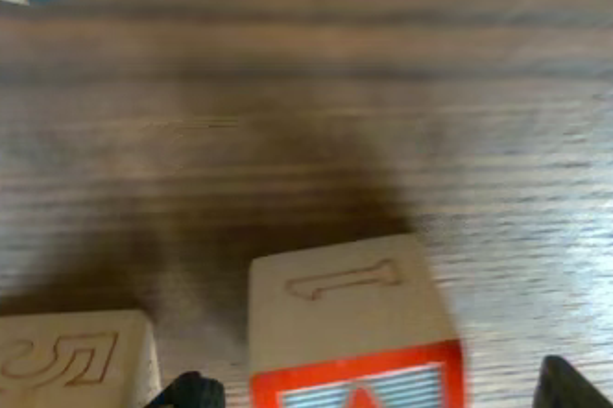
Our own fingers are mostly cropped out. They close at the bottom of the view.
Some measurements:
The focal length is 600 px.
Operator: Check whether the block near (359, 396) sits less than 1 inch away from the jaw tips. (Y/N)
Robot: Y.
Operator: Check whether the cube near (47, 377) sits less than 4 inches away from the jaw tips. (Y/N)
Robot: Y.
